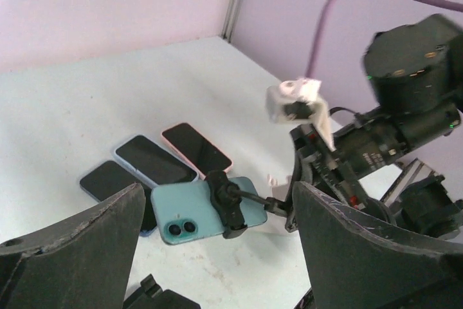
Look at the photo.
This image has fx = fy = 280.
In camera coordinates, the black phone stand near (149, 297) has a depth of 30.6 cm.
Projected onto the approach axis, the distance from the fingertips to the teal phone comes to 6.0 cm.
Compared with the jaws, the black phone stand near (149, 297) is off to the left.
